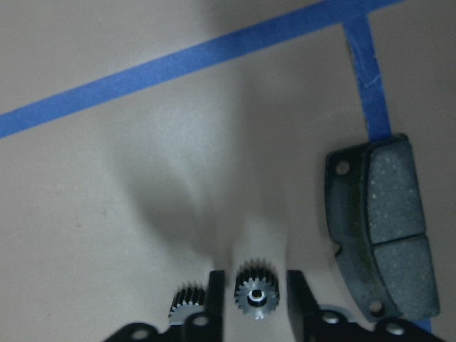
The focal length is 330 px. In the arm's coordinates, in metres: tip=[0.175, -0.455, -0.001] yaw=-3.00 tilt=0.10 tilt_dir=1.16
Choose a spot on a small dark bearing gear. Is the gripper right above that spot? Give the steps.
Small dark bearing gear: at (257, 292)
Where the gripper would land: (255, 290)
Offset right in the picture ≈ 0.001 m
Offset up in the picture ≈ 0.001 m
Picture right, in the arm's axes = (cos(yaw), sin(yaw)) = (cos(-3.00), sin(-3.00)) = (-0.990, -0.141)
Picture up, in the arm's axes = (-sin(yaw), cos(yaw)) = (0.141, -0.990)
Move = offset right · picture right + offset up · picture up = 0.001 · (-0.990, -0.141) + 0.001 · (0.141, -0.990) = (-0.001, -0.001) m
New position = tip + move = (0.175, -0.455) + (-0.001, -0.001) = (0.174, -0.456) m
Length of the move = √((-0.001)² + (-0.001)²) = 0.001 m
Lined up (within 0.02 m)? 0.001 < 0.02, so yes
